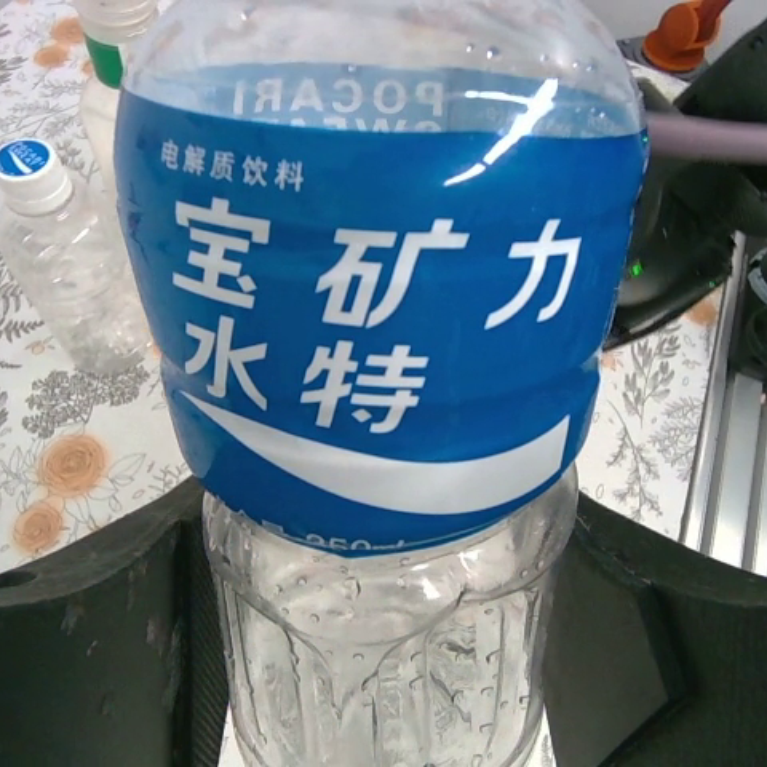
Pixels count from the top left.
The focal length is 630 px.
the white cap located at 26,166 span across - 3.0 centimeters
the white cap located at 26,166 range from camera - 29.2 centimeters
